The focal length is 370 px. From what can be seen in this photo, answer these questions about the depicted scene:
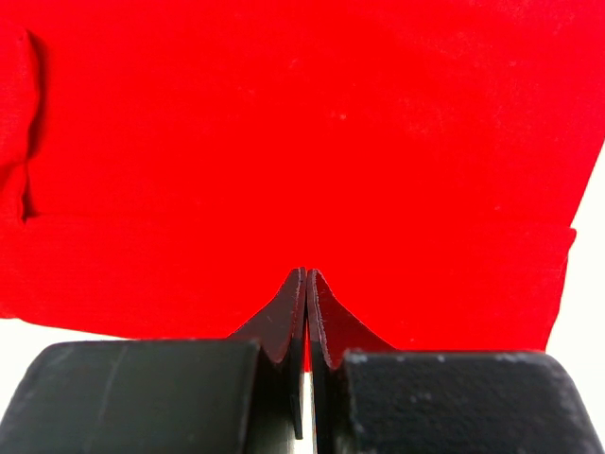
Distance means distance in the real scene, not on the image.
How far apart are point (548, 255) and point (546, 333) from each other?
54 millimetres

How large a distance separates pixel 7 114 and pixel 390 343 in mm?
313

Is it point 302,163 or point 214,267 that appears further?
point 214,267

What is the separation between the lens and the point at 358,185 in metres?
0.24

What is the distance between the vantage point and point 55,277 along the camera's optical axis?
0.29 metres

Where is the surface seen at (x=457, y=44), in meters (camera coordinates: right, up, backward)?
(0.084, 0.107, -0.209)

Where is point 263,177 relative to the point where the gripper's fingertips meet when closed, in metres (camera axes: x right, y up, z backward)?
(-0.030, 0.055, -0.098)

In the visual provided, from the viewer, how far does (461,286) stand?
0.24m

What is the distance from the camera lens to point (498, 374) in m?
0.03

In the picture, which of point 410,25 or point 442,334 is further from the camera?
point 442,334

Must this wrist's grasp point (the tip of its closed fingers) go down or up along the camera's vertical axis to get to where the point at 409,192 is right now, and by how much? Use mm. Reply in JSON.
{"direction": "up", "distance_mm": 43}

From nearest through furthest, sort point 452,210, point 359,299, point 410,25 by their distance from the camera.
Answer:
1. point 410,25
2. point 452,210
3. point 359,299

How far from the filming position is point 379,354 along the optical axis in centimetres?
3.4

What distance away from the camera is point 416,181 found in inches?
9.16

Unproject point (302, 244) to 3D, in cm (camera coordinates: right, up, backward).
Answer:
(-0.6, -0.8, -25.6)

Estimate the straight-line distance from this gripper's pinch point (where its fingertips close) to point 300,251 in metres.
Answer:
0.11

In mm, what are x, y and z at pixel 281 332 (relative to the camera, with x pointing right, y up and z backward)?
(-7, -23, -86)

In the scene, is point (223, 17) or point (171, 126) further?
point (171, 126)

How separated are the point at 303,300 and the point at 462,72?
0.573ft

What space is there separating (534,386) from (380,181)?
0.691 ft

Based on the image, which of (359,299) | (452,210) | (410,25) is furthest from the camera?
(359,299)

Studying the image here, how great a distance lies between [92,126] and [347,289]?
0.694ft

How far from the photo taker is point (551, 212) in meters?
0.23

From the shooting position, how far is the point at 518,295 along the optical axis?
240 millimetres

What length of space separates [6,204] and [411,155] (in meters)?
0.30

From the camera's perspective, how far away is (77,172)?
0.27 meters

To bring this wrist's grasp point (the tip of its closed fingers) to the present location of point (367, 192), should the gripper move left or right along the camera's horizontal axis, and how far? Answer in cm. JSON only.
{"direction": "right", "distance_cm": 3.8}
